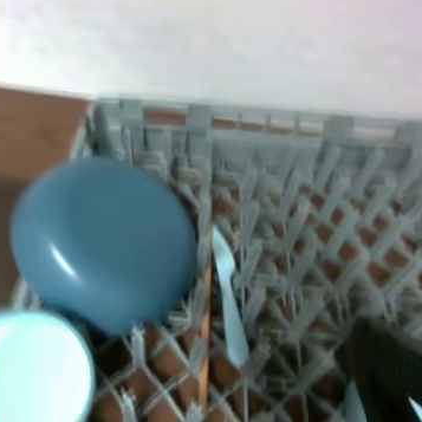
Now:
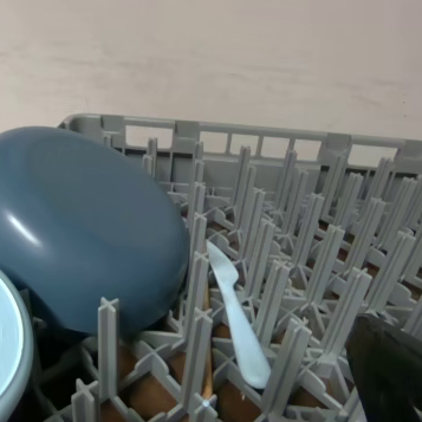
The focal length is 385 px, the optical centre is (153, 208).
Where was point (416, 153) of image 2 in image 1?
[414, 131]
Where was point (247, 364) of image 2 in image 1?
[233, 348]
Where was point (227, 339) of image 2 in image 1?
[221, 326]
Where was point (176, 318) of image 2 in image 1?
[187, 303]
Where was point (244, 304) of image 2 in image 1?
[237, 292]
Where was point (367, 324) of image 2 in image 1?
on the gripper
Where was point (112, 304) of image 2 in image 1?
[141, 333]
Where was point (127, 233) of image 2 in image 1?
[149, 265]
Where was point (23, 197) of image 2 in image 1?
[72, 251]
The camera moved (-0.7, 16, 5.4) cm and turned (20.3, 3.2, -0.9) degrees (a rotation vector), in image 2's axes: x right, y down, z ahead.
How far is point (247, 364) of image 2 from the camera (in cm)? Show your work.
Match in image 1: (233, 348)
Lens distortion: small
With the camera's turn undone = (233, 348) rotated by (-20.3, -3.2, 0.9) degrees = (222, 533)
Shift in y = 533 - 364 = 169 px
Pixels from centre = 533 - 208 = 325 px
Depth = (focal length * move down - pixels from centre * move ahead) / shift = (385 * 16 - 325 * 5.4) / 169 = (6160 - 1755) / 169 = 4405 / 169 = 26.1 cm
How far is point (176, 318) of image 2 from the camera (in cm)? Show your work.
Match in image 1: (187, 303)
Lens distortion: small
With the camera's turn undone = (187, 303) rotated by (-20.3, -3.2, 0.9) degrees = (166, 469)
Shift in y = 469 - 318 = 151 px
Pixels from centre = 469 - 208 = 261 px
Depth = (focal length * move down - pixels from centre * move ahead) / shift = (385 * 16 - 261 * 5.4) / 151 = (6160 - 1409.4) / 151 = 4750.6 / 151 = 31.5 cm
